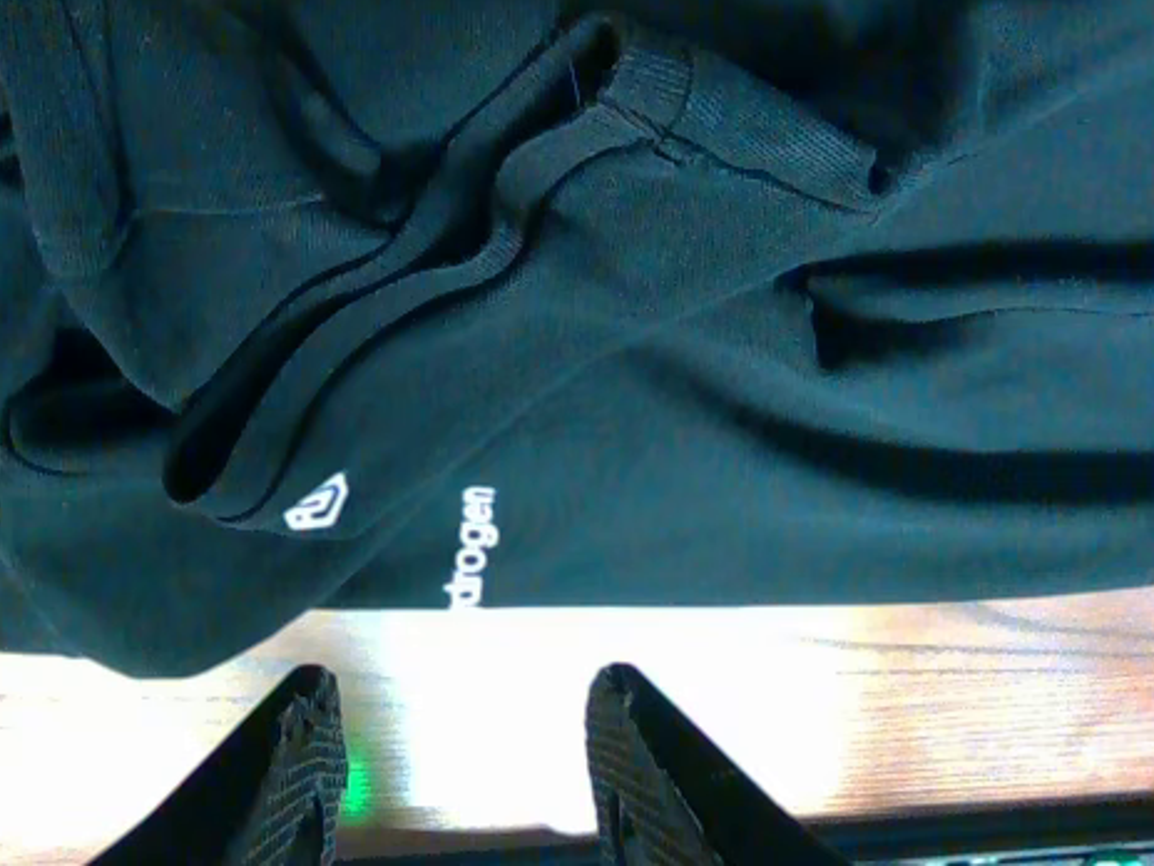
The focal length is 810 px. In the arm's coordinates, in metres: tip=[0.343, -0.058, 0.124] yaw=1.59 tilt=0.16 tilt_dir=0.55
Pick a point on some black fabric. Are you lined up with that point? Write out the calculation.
Black fabric: pixel (672, 289)
Going straight down, the gripper lands at: (426, 315)
Error right in the image ~ 0.055 m
Error up in the image ~ 0.005 m
Image right, in the arm's axes = (cos(yaw), sin(yaw)) = (cos(1.59), sin(1.59)) = (-0.019, 1.000)
Image up, in the arm's axes = (-sin(yaw), cos(yaw)) = (-1.000, -0.019)
Move = error right * image right + error up * image up = 0.055 * (-0.019, 1.000) + 0.005 * (-1.000, -0.019) = (-0.006, 0.055) m
Target = tip + move = (0.343, -0.058) + (-0.006, 0.055) = (0.337, -0.003) m
Length of the move = sqrt((-0.006)**2 + 0.055**2) = 0.055 m
Lined up (within 0.02 m)? 0.055 >= 0.02, so no
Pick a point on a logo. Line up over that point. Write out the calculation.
Logo: pixel (314, 516)
Going straight down, the gripper lands at: (426, 315)
Error right in the image ~ -0.029 m
Error up in the image ~ -0.051 m
Image right, in the arm's axes = (cos(yaw), sin(yaw)) = (cos(1.59), sin(1.59)) = (-0.019, 1.000)
Image up, in the arm's axes = (-sin(yaw), cos(yaw)) = (-1.000, -0.019)
Move = error right * image right + error up * image up = -0.029 * (-0.019, 1.000) + (-0.051) * (-1.000, -0.019) = (0.052, -0.028) m
Target = tip + move = (0.343, -0.058) + (0.052, -0.028) = (0.395, -0.086) m
Length of the move = sqrt(0.052**2 + (-0.028)**2) = 0.059 m
Lined up before moving (within 0.02 m)? 0.059 >= 0.02, so no
